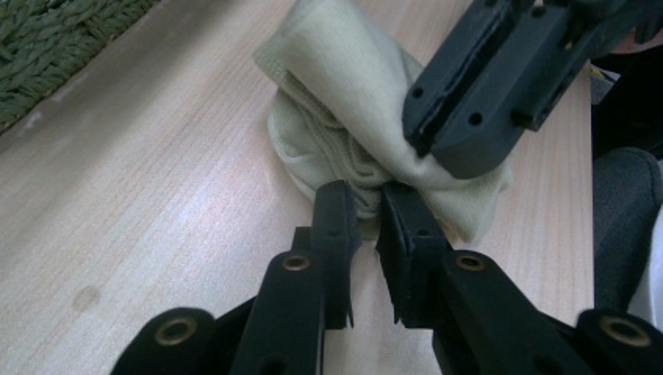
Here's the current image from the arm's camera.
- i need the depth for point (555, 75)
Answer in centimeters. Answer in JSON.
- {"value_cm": 7.4}
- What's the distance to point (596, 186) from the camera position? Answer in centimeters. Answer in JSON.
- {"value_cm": 20.8}
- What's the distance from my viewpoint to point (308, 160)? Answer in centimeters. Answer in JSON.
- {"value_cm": 9.6}
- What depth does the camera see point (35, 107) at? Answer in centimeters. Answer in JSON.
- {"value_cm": 10.7}
